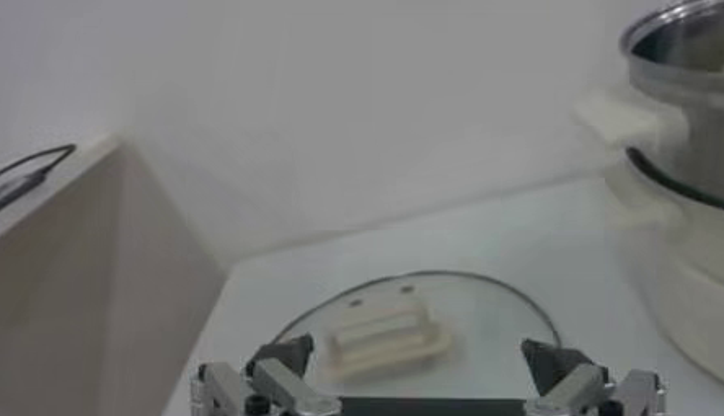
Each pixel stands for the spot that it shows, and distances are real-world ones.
- dist the spot at pixel (715,300) to the spot at pixel (93,0): 0.66 meters.
- est. distance the spot at pixel (118,362) to the spot at pixel (128,307): 0.11 meters.
- the spot at pixel (387,10) to the spot at pixel (93,224) straight line: 0.47 meters.
